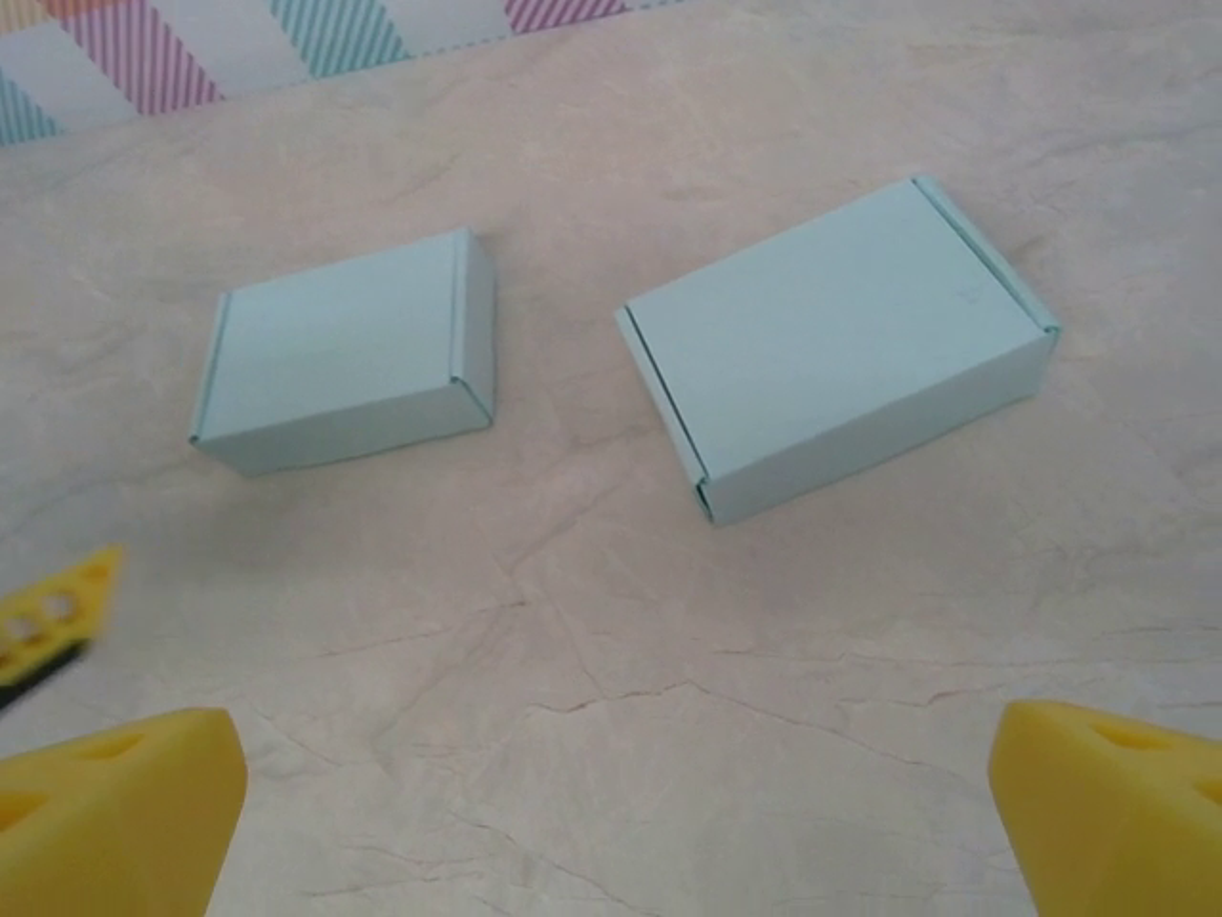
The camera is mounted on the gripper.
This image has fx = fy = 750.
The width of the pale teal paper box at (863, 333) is 15.4 cm.
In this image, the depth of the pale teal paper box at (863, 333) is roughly 30.8 cm.
